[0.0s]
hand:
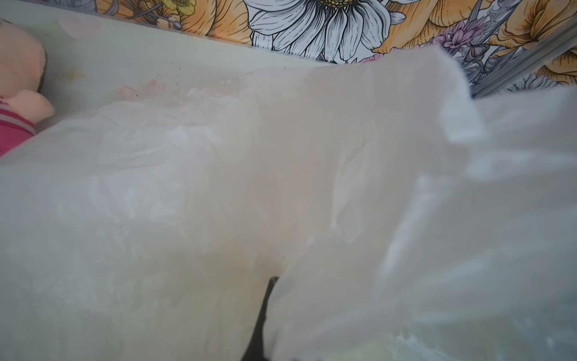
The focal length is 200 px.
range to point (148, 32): 0.349 m
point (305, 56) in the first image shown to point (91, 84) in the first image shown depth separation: 0.189 m
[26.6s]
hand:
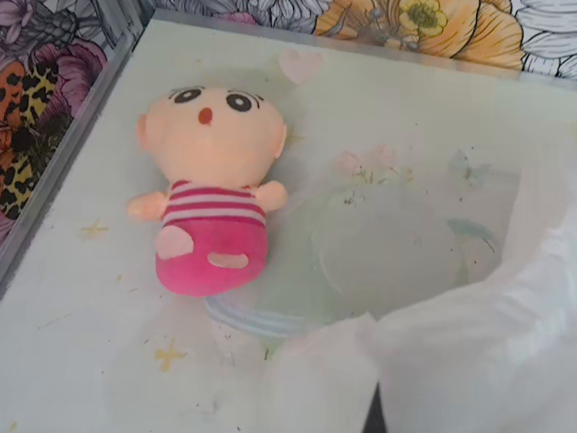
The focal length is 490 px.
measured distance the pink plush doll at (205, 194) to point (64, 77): 0.252 m
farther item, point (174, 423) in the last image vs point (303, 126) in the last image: point (303, 126) in the last image
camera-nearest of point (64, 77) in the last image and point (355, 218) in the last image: point (355, 218) in the last image
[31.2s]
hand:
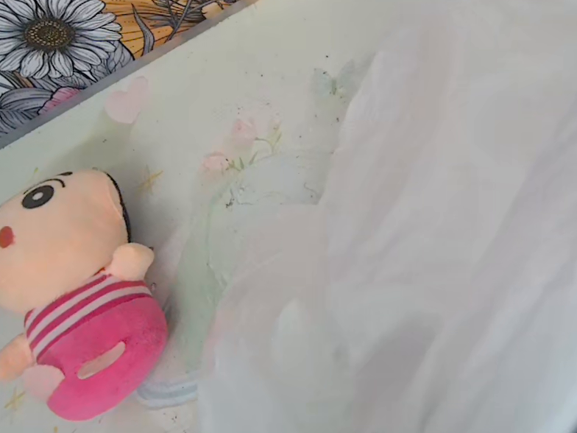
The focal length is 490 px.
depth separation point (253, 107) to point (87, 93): 0.130 m
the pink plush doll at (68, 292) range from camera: 0.432 m
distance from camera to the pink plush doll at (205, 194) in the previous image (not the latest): 0.448 m
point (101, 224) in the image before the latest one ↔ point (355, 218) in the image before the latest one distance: 0.235 m
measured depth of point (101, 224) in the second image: 0.525 m
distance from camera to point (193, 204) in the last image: 0.480 m
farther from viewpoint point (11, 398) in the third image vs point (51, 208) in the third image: point (11, 398) in the third image
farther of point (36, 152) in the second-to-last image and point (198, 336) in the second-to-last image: point (36, 152) in the second-to-last image
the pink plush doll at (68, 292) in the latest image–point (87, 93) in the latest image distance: 0.258 m
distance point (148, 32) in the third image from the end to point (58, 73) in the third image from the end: 0.146 m
